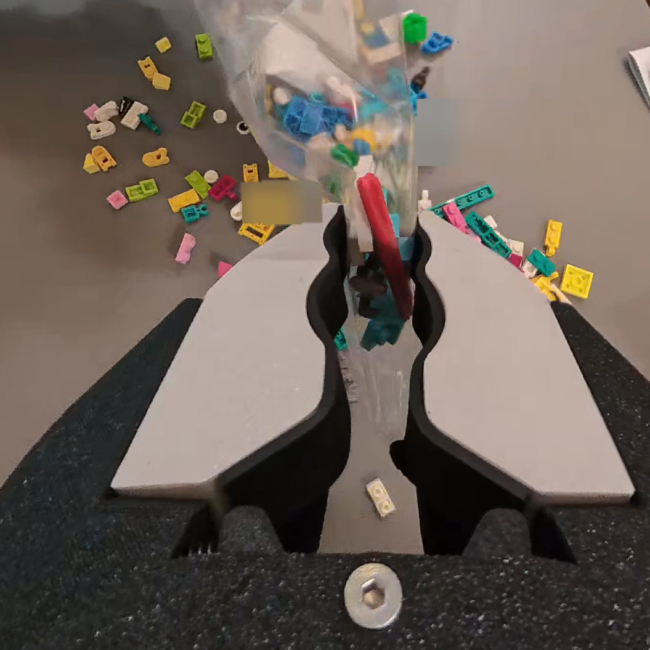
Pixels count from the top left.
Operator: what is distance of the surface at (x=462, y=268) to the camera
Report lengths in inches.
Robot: Approximately 3.9 in.
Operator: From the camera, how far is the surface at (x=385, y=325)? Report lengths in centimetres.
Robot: Approximately 13.2 cm.
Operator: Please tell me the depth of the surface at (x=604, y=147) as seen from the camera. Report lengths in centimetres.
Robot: Approximately 28.4 cm.
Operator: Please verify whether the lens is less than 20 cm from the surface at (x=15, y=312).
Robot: No.
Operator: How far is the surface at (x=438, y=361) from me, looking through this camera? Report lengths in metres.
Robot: Approximately 0.081 m.
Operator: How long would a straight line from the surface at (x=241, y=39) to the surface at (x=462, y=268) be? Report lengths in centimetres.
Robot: Approximately 6.4 cm.
